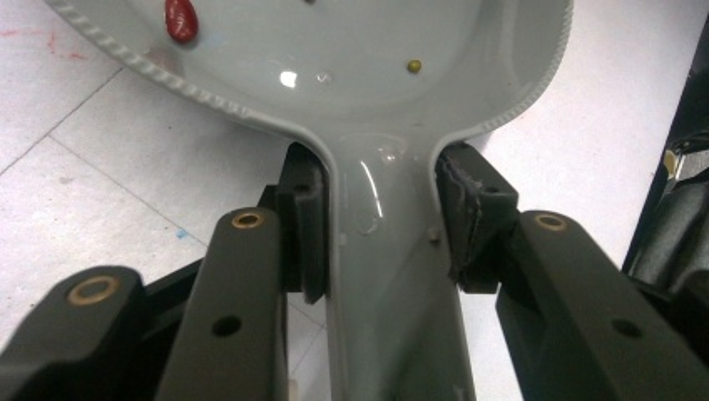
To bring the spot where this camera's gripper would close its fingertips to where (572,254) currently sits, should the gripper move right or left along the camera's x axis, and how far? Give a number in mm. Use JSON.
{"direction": "right", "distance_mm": 36}

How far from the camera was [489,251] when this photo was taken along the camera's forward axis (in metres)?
0.081

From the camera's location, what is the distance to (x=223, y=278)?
60 millimetres

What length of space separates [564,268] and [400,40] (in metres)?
0.098

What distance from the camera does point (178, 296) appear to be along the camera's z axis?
70mm

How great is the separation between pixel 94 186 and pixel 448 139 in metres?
0.095

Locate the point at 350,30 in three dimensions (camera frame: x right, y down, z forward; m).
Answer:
(-0.002, -0.058, 0.123)

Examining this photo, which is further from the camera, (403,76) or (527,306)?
(403,76)

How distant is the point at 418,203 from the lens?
3.53 inches

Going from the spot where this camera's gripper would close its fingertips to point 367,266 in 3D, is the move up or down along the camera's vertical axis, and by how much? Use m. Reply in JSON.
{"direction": "down", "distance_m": 0.020}

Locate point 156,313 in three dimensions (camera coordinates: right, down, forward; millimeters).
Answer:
(-36, 20, 65)

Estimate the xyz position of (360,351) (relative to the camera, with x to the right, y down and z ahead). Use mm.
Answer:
(1, 32, 76)

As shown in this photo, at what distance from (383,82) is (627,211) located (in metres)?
0.137

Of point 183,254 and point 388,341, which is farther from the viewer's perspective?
point 183,254

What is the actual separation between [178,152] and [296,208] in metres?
0.052

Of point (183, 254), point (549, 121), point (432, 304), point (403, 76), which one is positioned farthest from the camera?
point (549, 121)

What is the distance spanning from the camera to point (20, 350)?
0.149 feet

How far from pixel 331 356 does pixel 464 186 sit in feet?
0.157

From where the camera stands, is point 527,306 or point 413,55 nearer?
point 527,306

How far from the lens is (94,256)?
94mm

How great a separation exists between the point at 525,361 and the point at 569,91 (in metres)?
0.147

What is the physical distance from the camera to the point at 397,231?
0.285ft

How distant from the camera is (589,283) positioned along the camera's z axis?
61 mm

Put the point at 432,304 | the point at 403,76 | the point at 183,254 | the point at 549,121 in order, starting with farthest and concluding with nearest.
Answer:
1. the point at 549,121
2. the point at 403,76
3. the point at 183,254
4. the point at 432,304

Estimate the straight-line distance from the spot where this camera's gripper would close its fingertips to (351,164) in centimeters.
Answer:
1.6

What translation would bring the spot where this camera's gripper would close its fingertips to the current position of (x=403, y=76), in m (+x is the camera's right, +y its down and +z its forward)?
(0.012, -0.039, 0.019)

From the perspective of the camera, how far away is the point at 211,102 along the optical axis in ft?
0.250
